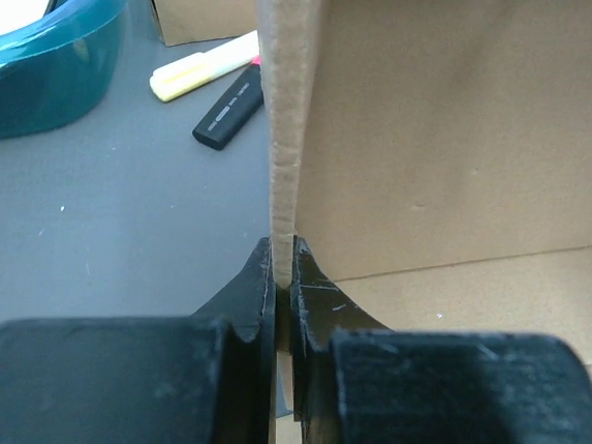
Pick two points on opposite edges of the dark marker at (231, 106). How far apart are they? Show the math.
True span ~ 2.5 cm
Edge pixels: (221, 97), (248, 120)
Span in the image = sqrt((248 - 221)**2 + (120 - 97)**2) = 35 px
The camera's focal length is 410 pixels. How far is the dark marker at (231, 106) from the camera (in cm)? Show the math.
Distance = focal length * true span / span in the image = 410 * 2.5 / 35 = 29.3 cm
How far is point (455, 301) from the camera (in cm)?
20.2
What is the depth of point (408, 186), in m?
0.167
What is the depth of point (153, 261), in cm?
22.4
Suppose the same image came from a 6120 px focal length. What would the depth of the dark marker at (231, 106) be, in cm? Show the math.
Distance = focal length * true span / span in the image = 6120 * 2.5 / 35 = 437.1 cm
